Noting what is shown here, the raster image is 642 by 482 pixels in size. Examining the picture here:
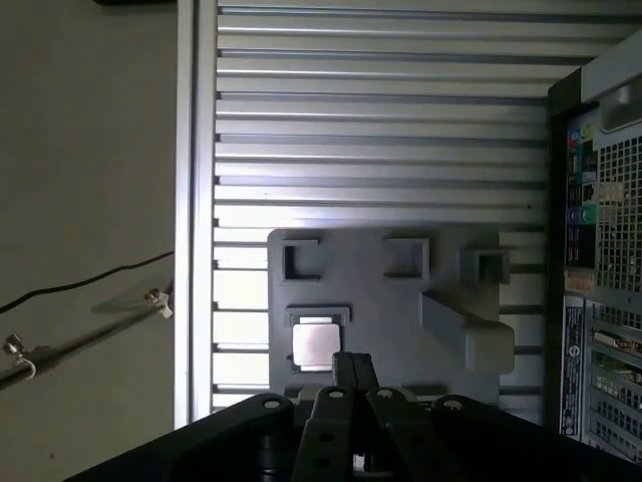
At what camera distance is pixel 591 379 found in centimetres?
35.0

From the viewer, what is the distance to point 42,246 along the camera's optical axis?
1.193 metres

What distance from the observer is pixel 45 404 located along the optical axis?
1.220 meters

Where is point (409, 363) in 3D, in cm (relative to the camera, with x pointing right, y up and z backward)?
(8.3, -11.1, -37.4)

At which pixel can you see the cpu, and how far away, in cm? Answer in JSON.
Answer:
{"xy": [313, 342], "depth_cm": 35.7}

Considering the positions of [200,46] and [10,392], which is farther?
[10,392]

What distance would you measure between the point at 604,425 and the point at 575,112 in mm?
269

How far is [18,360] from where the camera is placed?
459 millimetres

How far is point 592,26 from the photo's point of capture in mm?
372

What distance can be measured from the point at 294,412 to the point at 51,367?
51.9 centimetres

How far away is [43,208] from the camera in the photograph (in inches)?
46.85

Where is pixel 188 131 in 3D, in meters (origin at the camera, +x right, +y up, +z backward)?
(-0.126, 0.108, -0.371)

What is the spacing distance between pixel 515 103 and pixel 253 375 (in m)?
0.360

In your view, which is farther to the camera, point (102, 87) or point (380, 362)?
point (102, 87)

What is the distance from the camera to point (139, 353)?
1217mm

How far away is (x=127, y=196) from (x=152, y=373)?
21.61 inches

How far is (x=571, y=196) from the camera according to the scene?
0.350 metres
